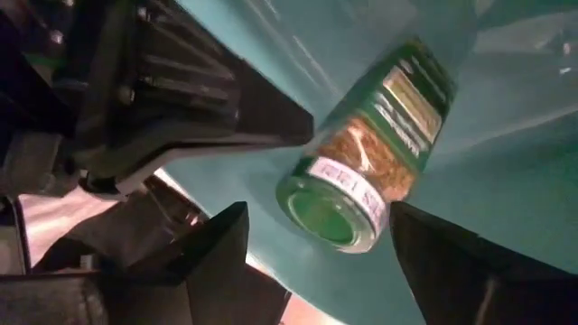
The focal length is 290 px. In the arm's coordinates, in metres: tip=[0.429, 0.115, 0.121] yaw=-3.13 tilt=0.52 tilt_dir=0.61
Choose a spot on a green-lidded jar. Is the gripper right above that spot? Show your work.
Green-lidded jar: pixel (367, 171)
Where the gripper would land: (324, 212)
Gap right in the picture: about 0.011 m
Gap up in the picture: about 0.017 m
Picture right, in the arm's axes = (cos(yaw), sin(yaw)) = (cos(-3.13), sin(-3.13)) = (-1.000, -0.012)
Picture up, in the arm's axes = (-sin(yaw), cos(yaw)) = (0.012, -1.000)
Move = gap right * picture right + gap up * picture up = 0.011 * (-1.000, -0.012) + 0.017 * (0.012, -1.000) = (-0.011, -0.017) m
New position = tip + move = (0.429, 0.115) + (-0.011, -0.017) = (0.418, 0.098) m
Length of the move = sqrt((-0.011)^2 + (-0.017)^2) = 0.02025 m
Lined up (within 0.02 m)? 0.02025 >= 0.02, so no
